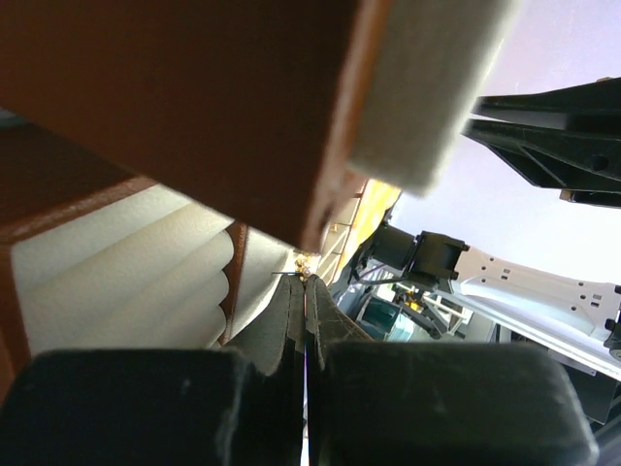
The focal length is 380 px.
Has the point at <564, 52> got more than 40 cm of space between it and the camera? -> Yes
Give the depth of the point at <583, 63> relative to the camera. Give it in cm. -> It's 63.6 cm away.
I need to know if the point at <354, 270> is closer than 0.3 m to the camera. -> No
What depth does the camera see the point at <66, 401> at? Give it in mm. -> Roughly 31 mm from the viewpoint.
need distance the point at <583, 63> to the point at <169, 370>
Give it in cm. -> Around 82.3 cm, point to point.
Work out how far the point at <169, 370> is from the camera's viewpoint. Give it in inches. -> Estimated at 1.3 in.
